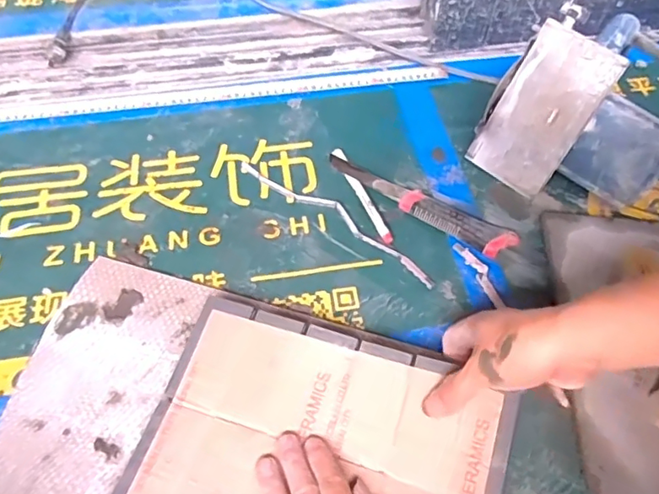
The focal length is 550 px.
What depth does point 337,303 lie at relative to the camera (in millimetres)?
553

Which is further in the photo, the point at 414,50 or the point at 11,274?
the point at 414,50

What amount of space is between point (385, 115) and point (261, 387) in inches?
14.99

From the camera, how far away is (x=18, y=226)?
23.81 inches

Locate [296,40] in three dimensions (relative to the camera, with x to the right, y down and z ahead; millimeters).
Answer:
(-44, -281, 747)

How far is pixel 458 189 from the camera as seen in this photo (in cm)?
62.6

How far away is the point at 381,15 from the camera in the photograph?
0.769 m

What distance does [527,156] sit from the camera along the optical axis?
0.602 meters

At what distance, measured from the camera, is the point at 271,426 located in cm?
46.0

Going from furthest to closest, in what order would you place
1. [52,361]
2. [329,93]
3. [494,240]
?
[329,93]
[494,240]
[52,361]

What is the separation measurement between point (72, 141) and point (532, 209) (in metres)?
0.545

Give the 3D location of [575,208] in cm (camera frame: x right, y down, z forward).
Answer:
(28.0, -4.4, 60.9)

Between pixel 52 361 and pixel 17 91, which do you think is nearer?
pixel 52 361

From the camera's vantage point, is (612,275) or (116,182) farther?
(116,182)

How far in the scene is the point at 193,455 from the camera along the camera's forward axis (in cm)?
44.9

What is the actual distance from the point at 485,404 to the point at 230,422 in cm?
21.1

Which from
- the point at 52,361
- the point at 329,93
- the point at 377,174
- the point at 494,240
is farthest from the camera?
the point at 329,93

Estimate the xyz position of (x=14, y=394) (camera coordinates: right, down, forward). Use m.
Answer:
(-0.279, 0.131, 0.504)

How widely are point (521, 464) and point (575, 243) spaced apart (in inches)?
9.39

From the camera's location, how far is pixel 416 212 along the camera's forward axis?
59.9 centimetres

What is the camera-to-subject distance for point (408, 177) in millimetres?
636

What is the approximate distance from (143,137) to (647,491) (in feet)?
2.072

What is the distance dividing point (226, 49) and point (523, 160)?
0.416 meters
